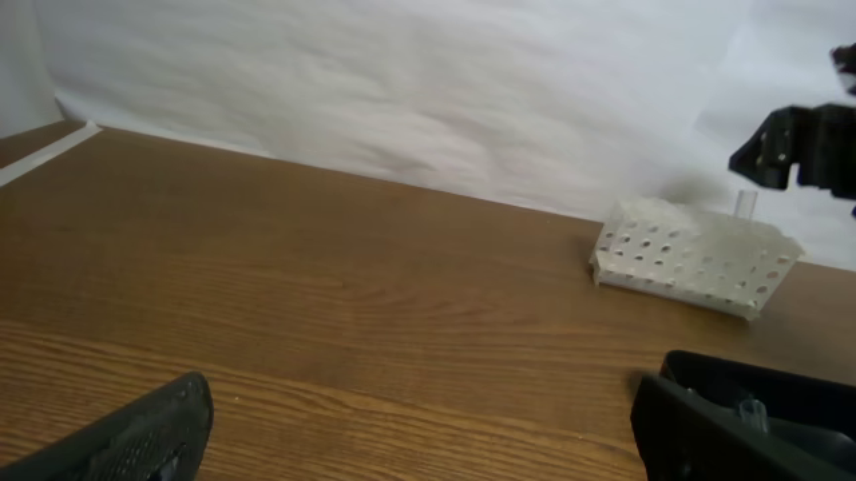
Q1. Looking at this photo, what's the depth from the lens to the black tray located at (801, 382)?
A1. Judging by eye, the black tray located at (801, 382) is 33.2 centimeters from the camera.

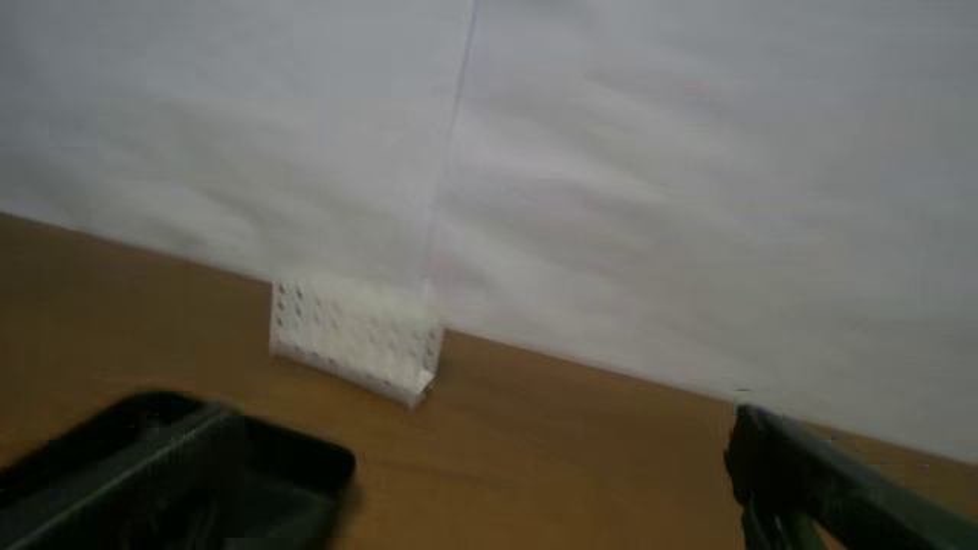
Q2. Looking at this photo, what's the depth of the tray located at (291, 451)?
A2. Judging by eye, the tray located at (291, 451) is 36.8 centimeters from the camera.

